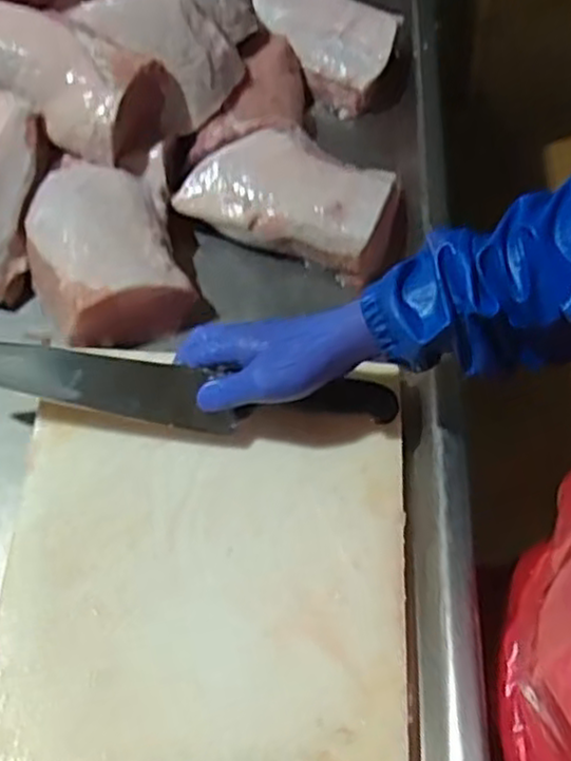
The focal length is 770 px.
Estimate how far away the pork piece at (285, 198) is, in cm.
73.4
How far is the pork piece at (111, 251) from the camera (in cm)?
69.3
